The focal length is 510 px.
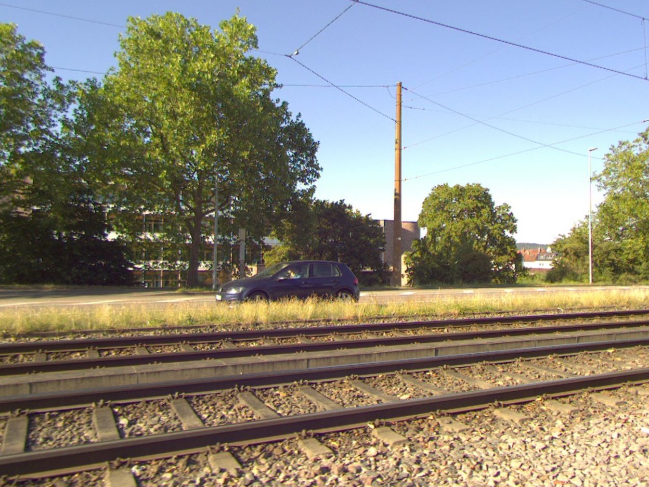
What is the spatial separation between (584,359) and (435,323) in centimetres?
343

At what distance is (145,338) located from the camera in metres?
7.73

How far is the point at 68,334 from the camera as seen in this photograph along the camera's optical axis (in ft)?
26.8

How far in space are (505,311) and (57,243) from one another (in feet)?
74.3

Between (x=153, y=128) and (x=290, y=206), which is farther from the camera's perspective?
(x=290, y=206)

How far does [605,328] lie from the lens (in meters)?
9.16

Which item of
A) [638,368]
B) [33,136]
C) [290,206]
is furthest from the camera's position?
[290,206]

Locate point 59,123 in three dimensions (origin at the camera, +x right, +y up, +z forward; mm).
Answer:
(-11926, 5200, 22987)

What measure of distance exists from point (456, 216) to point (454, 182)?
3782 millimetres

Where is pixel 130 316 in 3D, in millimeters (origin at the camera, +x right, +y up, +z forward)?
(-3583, -1295, 9395)

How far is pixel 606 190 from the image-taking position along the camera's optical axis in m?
46.8

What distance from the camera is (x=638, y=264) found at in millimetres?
43565

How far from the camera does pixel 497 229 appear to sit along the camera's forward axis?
5048 cm

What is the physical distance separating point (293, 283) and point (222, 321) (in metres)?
4.60

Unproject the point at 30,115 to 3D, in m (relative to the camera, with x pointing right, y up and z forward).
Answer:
(-13.34, 5.57, 23.20)

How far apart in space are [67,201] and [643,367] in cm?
2657

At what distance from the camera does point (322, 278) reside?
47.9ft

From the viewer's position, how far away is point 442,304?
41.4 feet

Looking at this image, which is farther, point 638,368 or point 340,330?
point 340,330

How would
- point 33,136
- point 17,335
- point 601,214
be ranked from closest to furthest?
point 17,335 → point 33,136 → point 601,214

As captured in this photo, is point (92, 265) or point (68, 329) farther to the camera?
point (92, 265)

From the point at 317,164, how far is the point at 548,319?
20.1 metres

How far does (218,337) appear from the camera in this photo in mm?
8188
